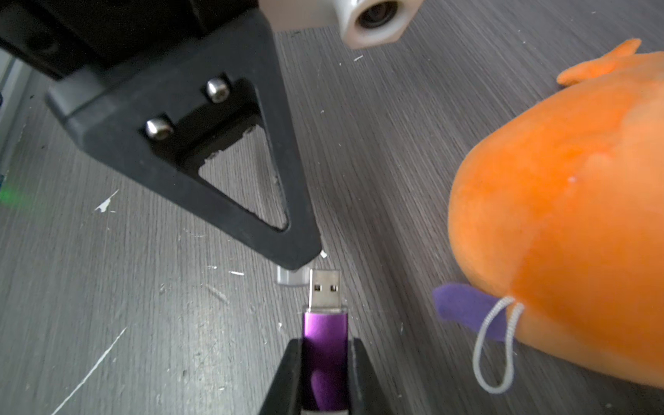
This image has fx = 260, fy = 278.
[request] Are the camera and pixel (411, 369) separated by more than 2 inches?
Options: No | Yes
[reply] Yes
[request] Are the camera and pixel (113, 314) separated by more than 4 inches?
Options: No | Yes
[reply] Yes
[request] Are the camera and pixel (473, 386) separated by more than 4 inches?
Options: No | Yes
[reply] Yes
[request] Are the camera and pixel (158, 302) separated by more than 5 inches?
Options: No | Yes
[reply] Yes
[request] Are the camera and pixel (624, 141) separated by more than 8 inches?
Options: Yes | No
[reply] No
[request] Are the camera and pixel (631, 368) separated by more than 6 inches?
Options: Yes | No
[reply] No
